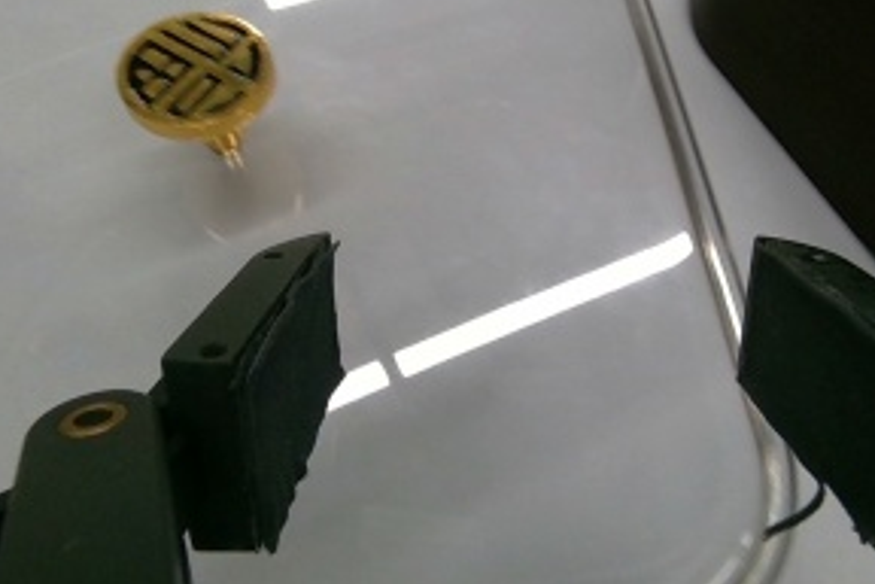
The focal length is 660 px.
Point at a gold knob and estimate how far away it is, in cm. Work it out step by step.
Pixel: (195, 68)
Opposite edges: (125, 49), (268, 102)
Size in pixels = √((268 − 125)² + (102 − 49)²) = 153 px
Real size ≈ 3.4 cm
Depth = focal length × real size / size in pixels = 660 × 3.4 / 153 = 14.7 cm
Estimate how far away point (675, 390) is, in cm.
16.0
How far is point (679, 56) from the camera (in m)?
0.208
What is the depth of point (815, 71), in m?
0.173
